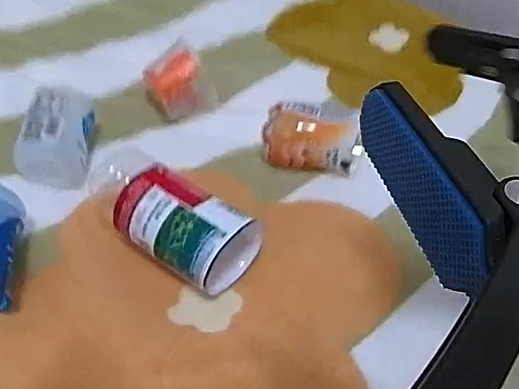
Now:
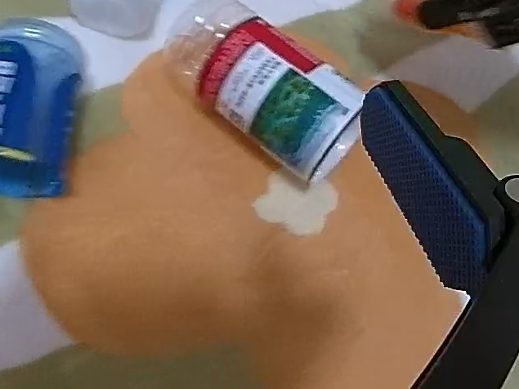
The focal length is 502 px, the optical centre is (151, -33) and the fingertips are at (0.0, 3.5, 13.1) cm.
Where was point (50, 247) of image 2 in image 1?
[3, 347]
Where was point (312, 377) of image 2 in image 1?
out of view
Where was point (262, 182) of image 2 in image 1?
[175, 294]
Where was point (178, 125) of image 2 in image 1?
[104, 253]
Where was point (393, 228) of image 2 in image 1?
[293, 324]
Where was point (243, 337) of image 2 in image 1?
out of view
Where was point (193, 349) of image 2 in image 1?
out of view
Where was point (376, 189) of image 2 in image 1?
[276, 292]
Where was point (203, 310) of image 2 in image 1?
out of view
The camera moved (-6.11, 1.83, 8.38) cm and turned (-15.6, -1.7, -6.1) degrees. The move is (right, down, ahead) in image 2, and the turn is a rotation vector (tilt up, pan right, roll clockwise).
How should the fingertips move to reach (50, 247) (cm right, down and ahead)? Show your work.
Match in image 1: (3, 347)
Lens distortion: too large to triangulate
Depth ~ 23.6 cm
Right of the camera ~ -5.5 cm
Down from the camera ~ 15.1 cm
From the fingertips = (right, down, depth) - fingertips = (-5.5, 15.1, 23.6) - (0.0, 3.5, 13.1) = (-5.5, 11.6, 10.5) cm
Would closing now pinch that exact spot? no
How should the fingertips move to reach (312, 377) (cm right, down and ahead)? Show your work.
Match in image 1: out of view, so can't triangulate
Depth ~ 19.5 cm
Right of the camera ~ 8.8 cm
Down from the camera ~ 22.5 cm
From the fingertips = (right, down, depth) - fingertips = (8.8, 22.5, 19.5) - (0.0, 3.5, 13.1) = (8.8, 19.0, 6.4) cm
Would closing now pinch that exact spot? no
